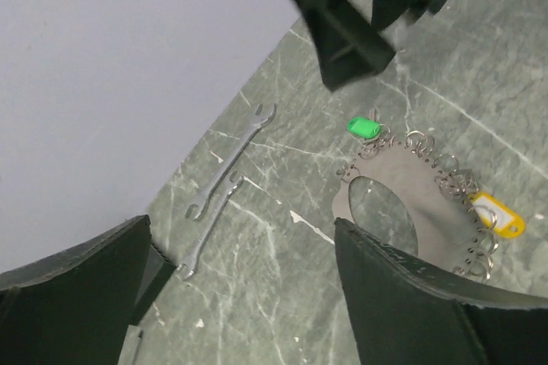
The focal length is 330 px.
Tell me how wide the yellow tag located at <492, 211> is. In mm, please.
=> It measures about 24 mm.
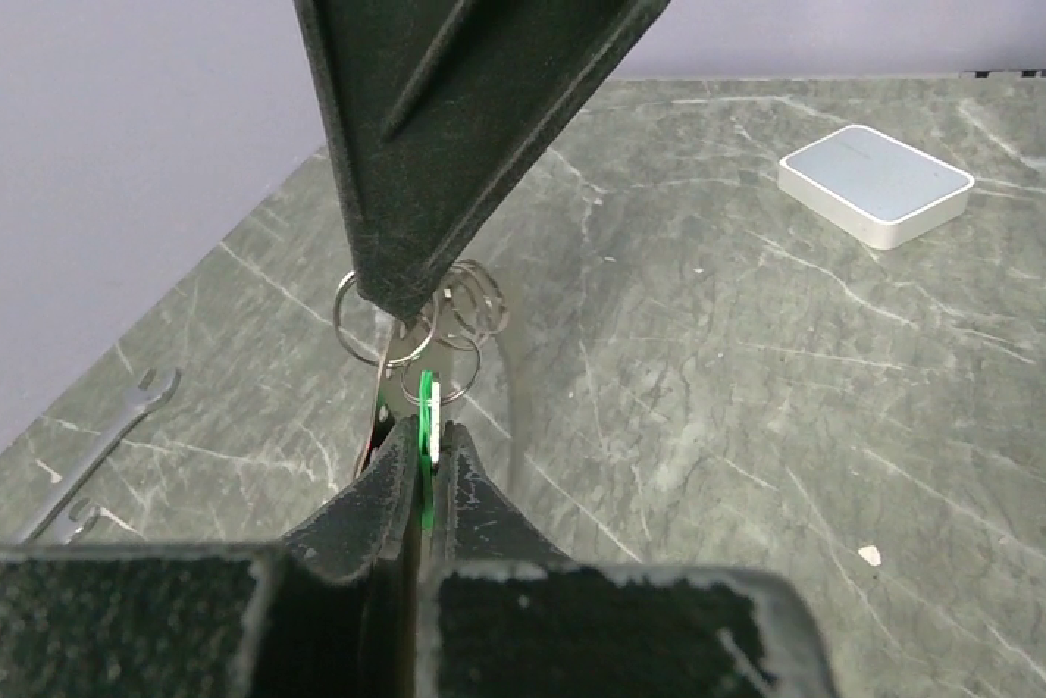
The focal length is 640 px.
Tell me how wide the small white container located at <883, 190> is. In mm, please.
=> It measures about 109 mm.
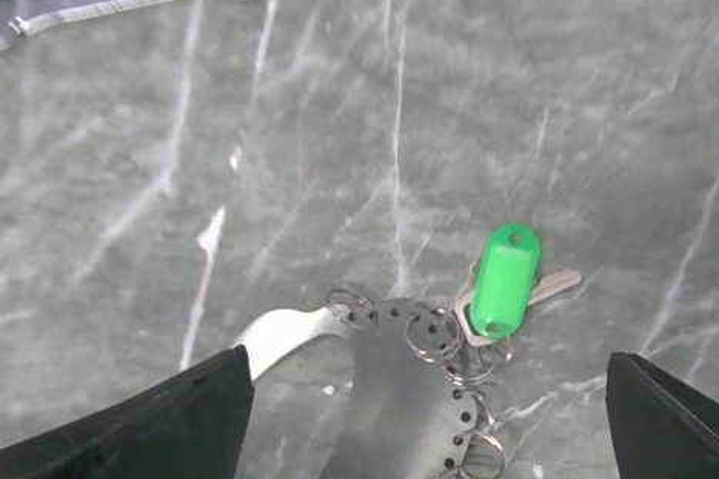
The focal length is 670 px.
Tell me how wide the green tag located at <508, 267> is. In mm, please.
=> It measures about 22 mm.
